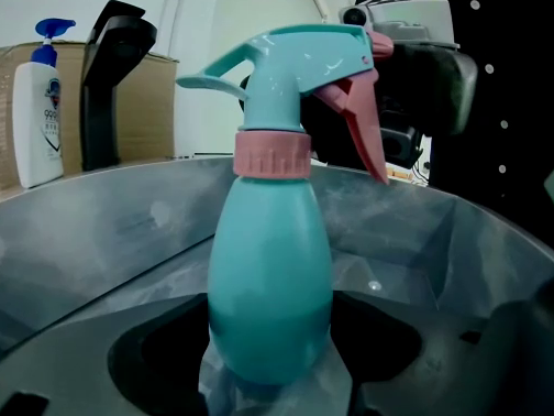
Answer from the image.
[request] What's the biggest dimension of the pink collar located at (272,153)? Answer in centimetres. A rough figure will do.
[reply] 3 cm
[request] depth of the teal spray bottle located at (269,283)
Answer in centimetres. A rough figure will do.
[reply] 6 cm
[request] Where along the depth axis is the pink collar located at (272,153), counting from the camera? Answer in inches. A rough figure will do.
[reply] 2 in
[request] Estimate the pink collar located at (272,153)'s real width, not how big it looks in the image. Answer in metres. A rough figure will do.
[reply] 0.02 m
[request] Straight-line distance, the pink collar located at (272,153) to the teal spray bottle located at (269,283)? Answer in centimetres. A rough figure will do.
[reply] 5 cm
